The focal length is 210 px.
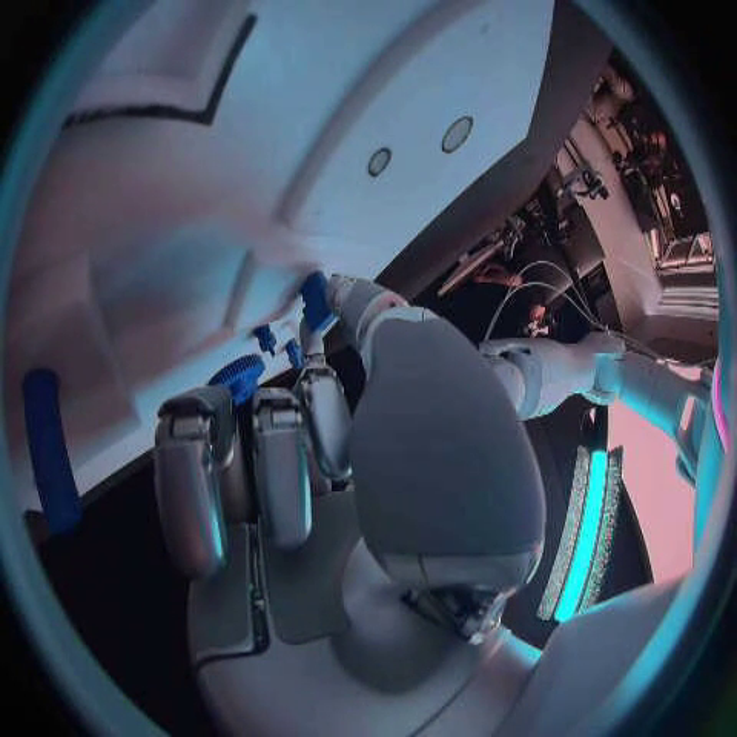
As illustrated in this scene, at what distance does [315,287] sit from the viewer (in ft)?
0.392

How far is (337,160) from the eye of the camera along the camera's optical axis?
0.061 meters

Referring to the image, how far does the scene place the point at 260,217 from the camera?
6.9 centimetres

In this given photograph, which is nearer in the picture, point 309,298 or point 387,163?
point 387,163

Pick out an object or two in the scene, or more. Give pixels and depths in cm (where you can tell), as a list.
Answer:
- gear (237, 373): 15.7 cm
- board (231, 171): 4.5 cm
- blue cylinder (46, 444)

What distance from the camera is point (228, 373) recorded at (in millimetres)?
152

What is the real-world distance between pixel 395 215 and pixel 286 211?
81 mm

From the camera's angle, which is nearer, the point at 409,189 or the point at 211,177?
the point at 211,177

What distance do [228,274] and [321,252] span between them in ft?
0.177

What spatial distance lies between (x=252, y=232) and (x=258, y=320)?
0.061m

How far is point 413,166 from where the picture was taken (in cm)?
8.6

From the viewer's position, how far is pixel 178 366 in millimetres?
100

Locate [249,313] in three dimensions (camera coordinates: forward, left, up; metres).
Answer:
(0.111, 0.067, 0.026)

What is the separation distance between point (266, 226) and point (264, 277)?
2.6 centimetres

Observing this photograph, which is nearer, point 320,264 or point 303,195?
point 303,195

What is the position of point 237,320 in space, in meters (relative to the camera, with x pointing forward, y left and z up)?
(0.105, 0.072, 0.023)

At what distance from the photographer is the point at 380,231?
132 mm

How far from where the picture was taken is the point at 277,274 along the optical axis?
0.331 feet
